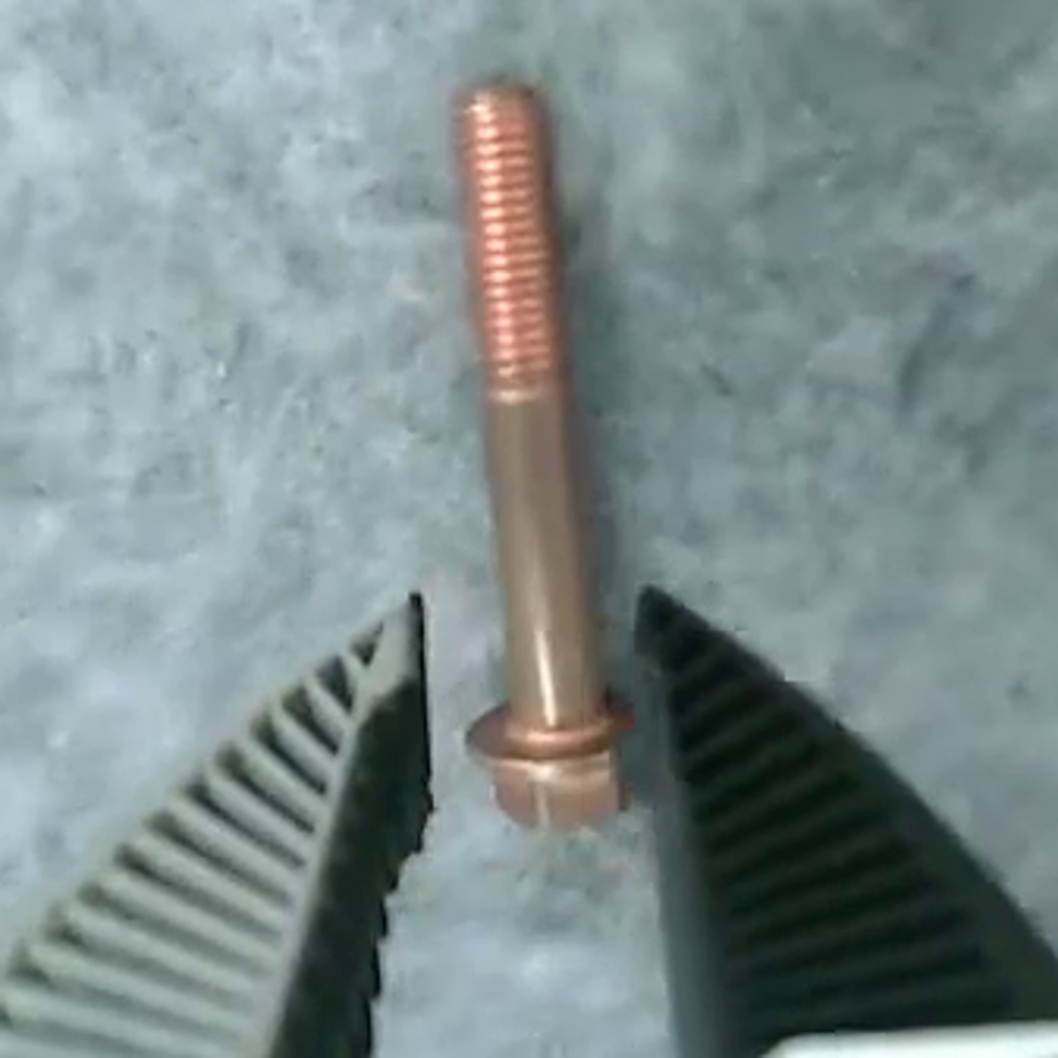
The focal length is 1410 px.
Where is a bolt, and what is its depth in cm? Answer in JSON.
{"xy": [532, 450], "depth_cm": 13.8}
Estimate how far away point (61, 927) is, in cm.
9.2
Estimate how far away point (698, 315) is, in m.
0.142
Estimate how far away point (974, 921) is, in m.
0.091
